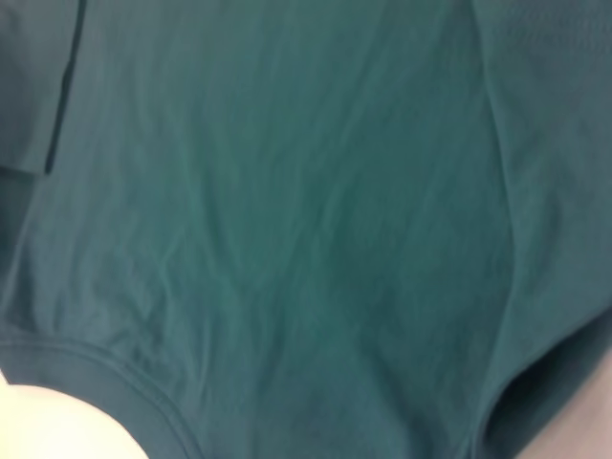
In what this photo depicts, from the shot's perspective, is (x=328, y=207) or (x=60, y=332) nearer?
(x=328, y=207)

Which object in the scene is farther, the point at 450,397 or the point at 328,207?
the point at 328,207

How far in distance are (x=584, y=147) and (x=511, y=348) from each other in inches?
2.92

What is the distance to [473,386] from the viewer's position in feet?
0.69

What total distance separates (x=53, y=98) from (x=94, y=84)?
3.7cm

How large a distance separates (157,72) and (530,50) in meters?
0.21

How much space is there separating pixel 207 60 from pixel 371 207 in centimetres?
13.7

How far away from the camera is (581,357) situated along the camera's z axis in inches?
7.64

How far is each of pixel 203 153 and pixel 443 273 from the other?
14.4 cm

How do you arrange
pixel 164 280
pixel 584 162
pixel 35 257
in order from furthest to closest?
pixel 35 257
pixel 164 280
pixel 584 162

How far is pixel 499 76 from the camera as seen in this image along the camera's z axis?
223 millimetres

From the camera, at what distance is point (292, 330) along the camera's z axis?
0.822 feet

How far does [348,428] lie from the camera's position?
23.1cm

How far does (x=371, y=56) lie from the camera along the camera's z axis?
25.8cm

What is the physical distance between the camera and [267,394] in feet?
0.82

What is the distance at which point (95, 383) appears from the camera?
307 millimetres

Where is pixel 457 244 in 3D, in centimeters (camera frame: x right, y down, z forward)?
(5.5, 0.5, 21.9)

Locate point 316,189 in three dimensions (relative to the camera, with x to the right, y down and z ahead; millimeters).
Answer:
(2, -19, 258)

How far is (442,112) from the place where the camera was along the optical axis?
0.766 feet

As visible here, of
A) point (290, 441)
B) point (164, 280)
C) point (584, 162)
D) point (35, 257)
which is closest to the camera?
point (584, 162)

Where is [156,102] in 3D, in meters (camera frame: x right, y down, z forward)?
(-0.088, -0.073, 0.329)

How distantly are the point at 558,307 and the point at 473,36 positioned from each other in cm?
11.1

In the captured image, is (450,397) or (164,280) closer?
(450,397)
